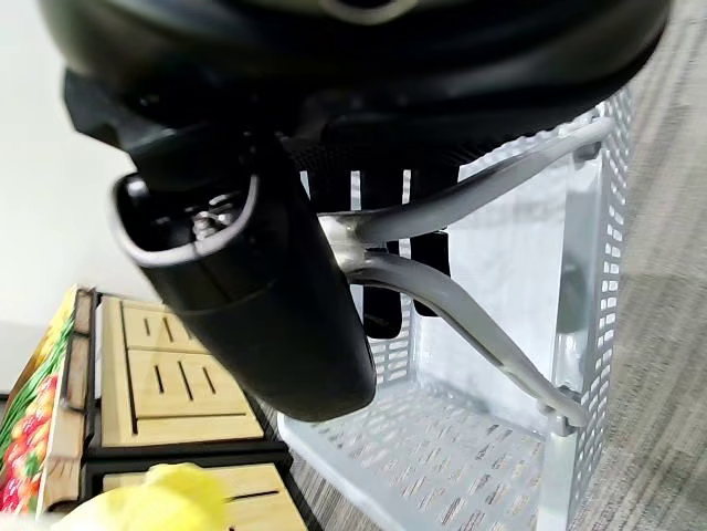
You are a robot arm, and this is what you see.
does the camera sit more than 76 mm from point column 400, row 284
Yes
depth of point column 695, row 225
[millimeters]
Somewhere near 518 mm.
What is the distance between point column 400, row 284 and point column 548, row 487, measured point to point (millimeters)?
Estimated: 180 mm.
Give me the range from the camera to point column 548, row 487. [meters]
It's about 0.191 m away.
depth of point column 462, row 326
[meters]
0.110 m, roughly.
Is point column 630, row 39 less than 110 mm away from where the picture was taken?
Yes
